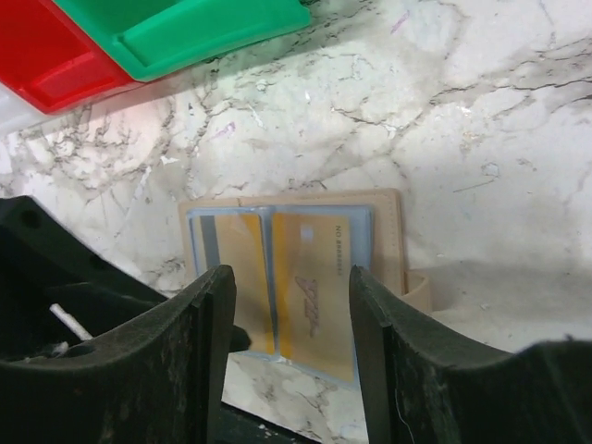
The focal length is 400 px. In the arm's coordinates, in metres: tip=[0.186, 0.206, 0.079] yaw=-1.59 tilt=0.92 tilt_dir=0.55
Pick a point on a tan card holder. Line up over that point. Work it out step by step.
Tan card holder: at (407, 284)
Spot straight below the gripper: (370, 246)
Offset right in the image ≈ 0.018 m
Offset up in the image ≈ -0.018 m
Image right, in the arm's axes = (cos(yaw), sin(yaw)) = (cos(-1.59), sin(-1.59)) = (-0.019, -1.000)
Image up, in the arm's axes = (-sin(yaw), cos(yaw)) = (1.000, -0.019)
Move = offset right · image right + offset up · image up = 0.018 · (-0.019, -1.000) + (-0.018) · (1.000, -0.019) = (-0.018, -0.018) m
New position = tip + move = (0.186, 0.206) + (-0.018, -0.018) = (0.168, 0.188) m
Distance to move = √((-0.018)² + (-0.018)²) = 0.025 m
Already lined up (within 0.02 m)? 0.025 ≥ 0.02, so no
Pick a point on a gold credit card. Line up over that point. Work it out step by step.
Gold credit card: at (312, 245)
Spot straight below the gripper: (370, 246)
Offset right in the image ≈ -0.034 m
Offset up in the image ≈ -0.004 m
Image right, in the arm's axes = (cos(yaw), sin(yaw)) = (cos(-1.59), sin(-1.59)) = (-0.019, -1.000)
Image up, in the arm's axes = (-sin(yaw), cos(yaw)) = (1.000, -0.019)
Move = offset right · image right + offset up · image up = -0.034 · (-0.019, -1.000) + (-0.004) · (1.000, -0.019) = (-0.003, 0.034) m
New position = tip + move = (0.186, 0.206) + (-0.003, 0.034) = (0.183, 0.240) m
Distance to move = √((-0.003)² + 0.034²) = 0.034 m
Already lined up (within 0.02 m)? 0.034 ≥ 0.02, so no
